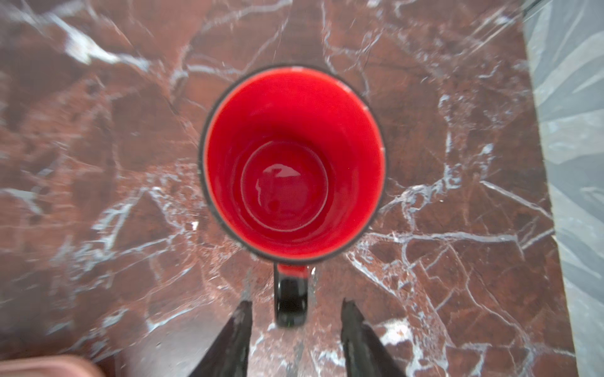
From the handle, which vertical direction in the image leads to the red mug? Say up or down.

up

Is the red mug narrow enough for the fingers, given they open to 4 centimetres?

no

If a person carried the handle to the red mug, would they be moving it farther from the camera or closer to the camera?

farther

